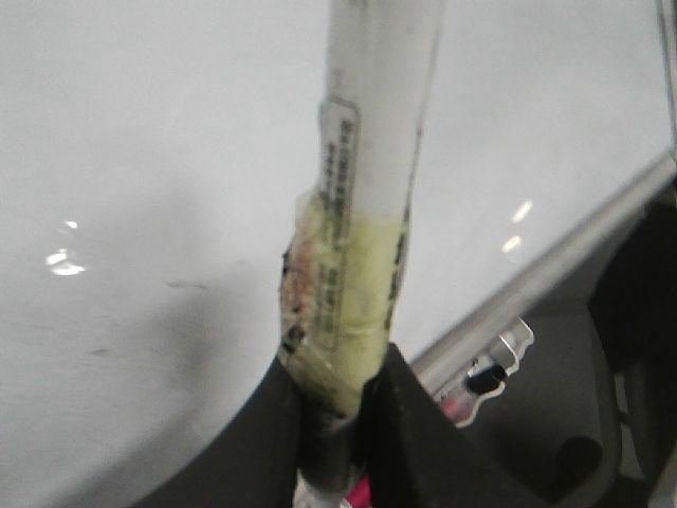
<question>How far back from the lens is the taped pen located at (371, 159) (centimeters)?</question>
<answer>7.3 centimeters.</answer>
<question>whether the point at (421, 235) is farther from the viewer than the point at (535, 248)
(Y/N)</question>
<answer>N.</answer>
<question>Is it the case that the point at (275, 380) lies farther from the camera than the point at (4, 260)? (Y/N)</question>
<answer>N.</answer>
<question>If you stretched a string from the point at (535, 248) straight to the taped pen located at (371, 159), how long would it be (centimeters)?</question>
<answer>23.4 centimeters.</answer>
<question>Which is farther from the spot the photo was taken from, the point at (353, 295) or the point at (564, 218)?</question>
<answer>The point at (564, 218).</answer>
